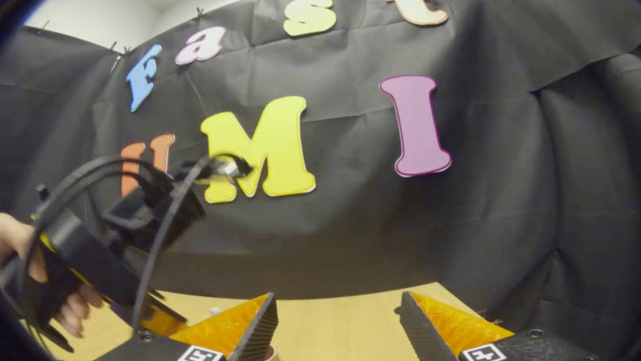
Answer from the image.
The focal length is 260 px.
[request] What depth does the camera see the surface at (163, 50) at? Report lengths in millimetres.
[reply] About 853 millimetres.
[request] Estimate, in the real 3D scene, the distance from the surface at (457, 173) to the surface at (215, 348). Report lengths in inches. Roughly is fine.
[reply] About 25 inches.
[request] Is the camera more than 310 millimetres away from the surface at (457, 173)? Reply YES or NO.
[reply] YES.
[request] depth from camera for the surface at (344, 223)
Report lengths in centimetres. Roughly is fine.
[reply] About 62 centimetres.
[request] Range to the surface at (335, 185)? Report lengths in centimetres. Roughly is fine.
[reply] About 63 centimetres.
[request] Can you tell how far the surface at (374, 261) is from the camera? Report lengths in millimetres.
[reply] About 621 millimetres.
